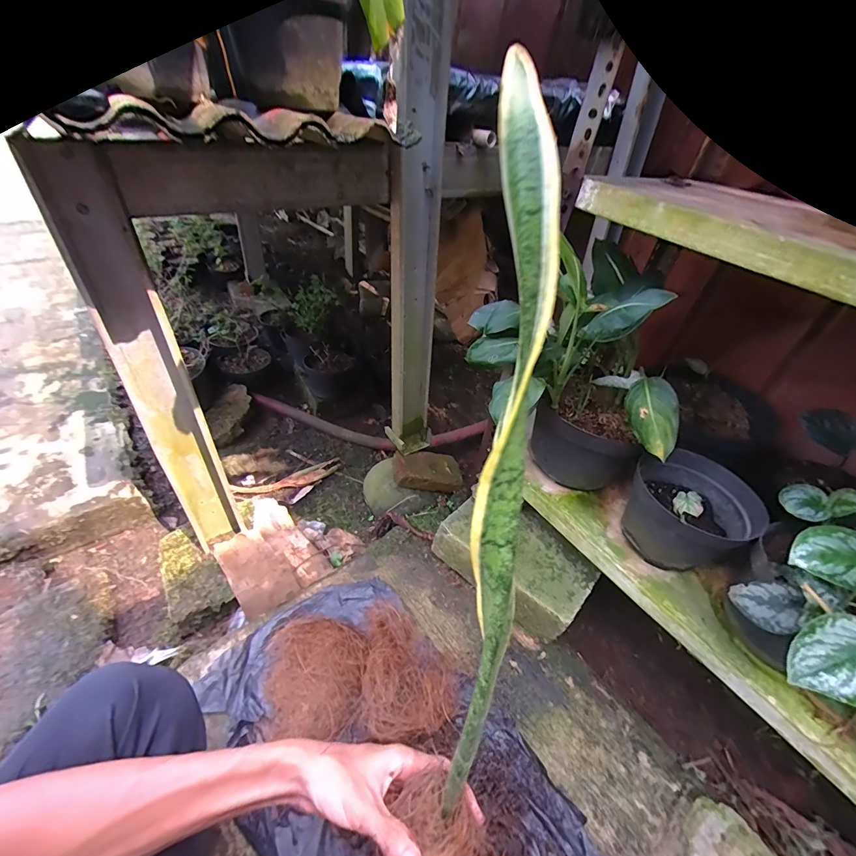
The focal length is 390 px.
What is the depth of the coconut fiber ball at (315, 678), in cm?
55.9
